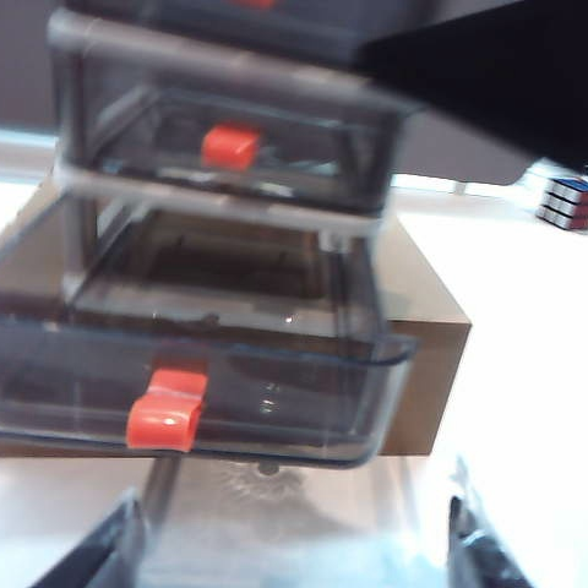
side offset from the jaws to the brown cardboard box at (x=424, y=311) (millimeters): right: 47
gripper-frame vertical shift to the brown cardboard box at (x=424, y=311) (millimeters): down: 69
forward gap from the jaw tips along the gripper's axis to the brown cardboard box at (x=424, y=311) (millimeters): 186
